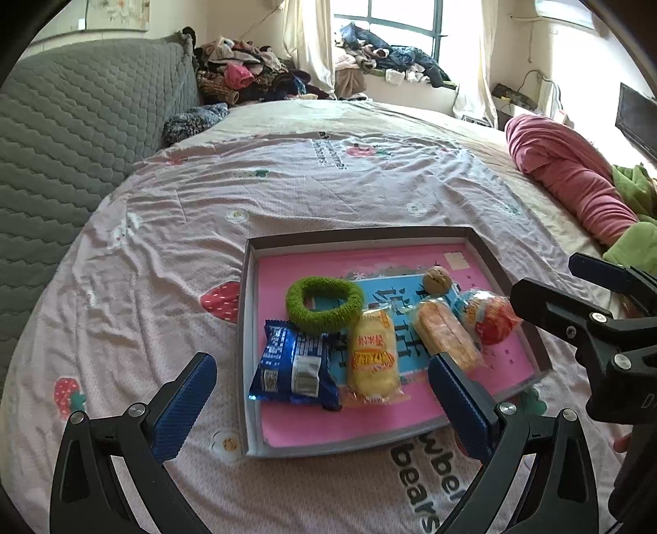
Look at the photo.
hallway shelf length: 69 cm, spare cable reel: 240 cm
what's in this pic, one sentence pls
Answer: Black grippers with blue pads are around a shallow box of packaged snacks and small items on a bed in a bright bedroom.
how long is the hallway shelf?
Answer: The hallway shelf is 69 cm long.
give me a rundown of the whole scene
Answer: A shallow grey box with a pink inside sits on a bed with a strawberry-print sheet, holding a few wrapped snacks, a fuzzy green ring and a round brown walnut-like item. Black gripper jaws with blue pads reach in from the bottom and right edges. Behind are a grey quilted headboard or backrest, piles of clothes and a window with light curtains.
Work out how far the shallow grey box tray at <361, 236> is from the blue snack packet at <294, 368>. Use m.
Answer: I'd say 0.181 m.
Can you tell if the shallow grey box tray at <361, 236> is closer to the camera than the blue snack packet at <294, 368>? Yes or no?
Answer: no
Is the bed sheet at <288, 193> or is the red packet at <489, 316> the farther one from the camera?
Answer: The bed sheet is further away.
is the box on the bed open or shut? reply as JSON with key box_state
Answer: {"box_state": "open"}
